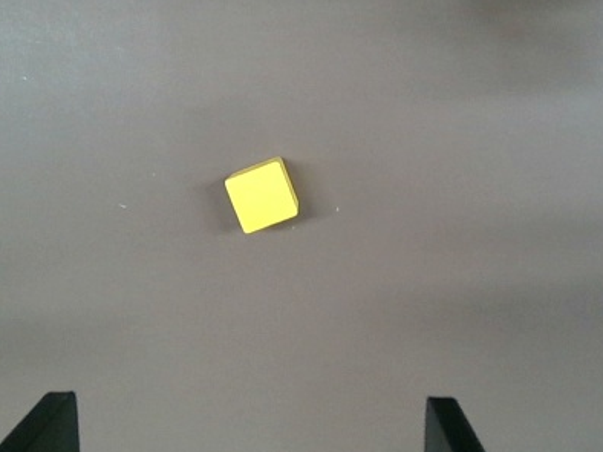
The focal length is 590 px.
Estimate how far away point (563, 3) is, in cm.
51.6
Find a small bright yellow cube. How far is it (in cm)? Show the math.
Location: (259, 189)
Edges: (232, 206), (291, 184)
Span in pixels = √((291 − 232)² + (206 − 184)²) = 63 px
Actual span ≈ 5.2 cm
Distance from the camera = focal length × actual span / span in pixels = 590 × 5.2 / 63 = 48.7 cm
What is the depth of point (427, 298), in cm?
56.1
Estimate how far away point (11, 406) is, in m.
0.584
